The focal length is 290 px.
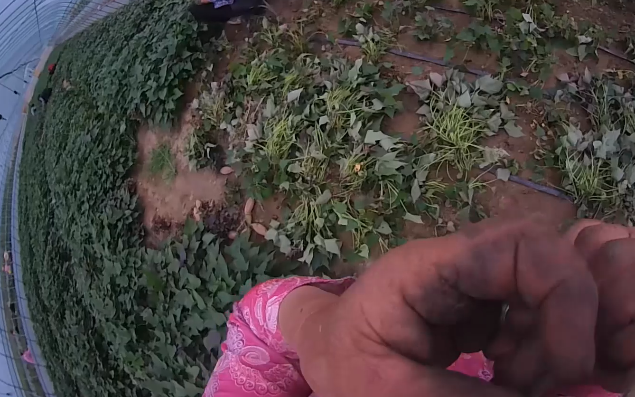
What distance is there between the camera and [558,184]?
833 millimetres

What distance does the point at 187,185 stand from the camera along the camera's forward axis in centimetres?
182.6

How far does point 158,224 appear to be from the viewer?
5.509 feet

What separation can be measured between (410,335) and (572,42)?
1.507 meters

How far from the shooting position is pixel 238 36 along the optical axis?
1808mm

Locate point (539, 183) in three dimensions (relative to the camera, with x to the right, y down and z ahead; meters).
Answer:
(0.864, -0.038, 0.904)

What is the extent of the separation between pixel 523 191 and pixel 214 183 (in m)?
1.636

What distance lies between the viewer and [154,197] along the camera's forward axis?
1.869 m

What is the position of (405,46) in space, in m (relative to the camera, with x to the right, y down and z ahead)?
(0.422, -0.751, 1.254)

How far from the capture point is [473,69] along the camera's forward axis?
1089mm

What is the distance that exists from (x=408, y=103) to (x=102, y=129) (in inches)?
107.73

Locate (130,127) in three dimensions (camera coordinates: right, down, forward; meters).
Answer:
(-1.671, -0.562, 2.128)

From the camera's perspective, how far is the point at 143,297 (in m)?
1.521

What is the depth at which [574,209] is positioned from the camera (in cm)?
79.1

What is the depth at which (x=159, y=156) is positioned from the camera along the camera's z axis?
1935 mm
